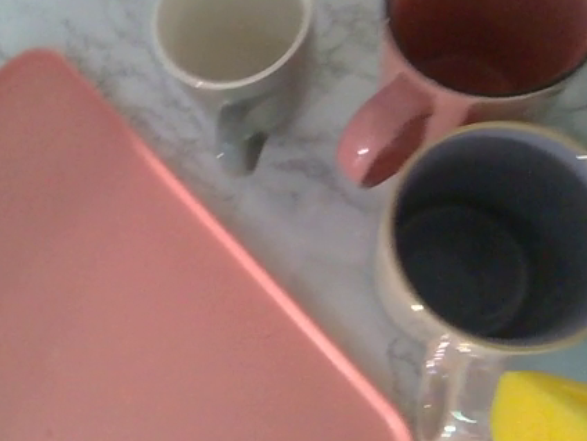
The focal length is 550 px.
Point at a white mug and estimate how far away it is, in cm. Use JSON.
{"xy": [234, 22], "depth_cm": 31.0}
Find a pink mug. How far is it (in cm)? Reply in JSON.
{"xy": [492, 9], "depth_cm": 25.9}
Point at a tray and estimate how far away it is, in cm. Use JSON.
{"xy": [97, 307], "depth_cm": 34.5}
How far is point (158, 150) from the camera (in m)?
0.371
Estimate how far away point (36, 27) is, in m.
0.427
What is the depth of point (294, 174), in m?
0.344
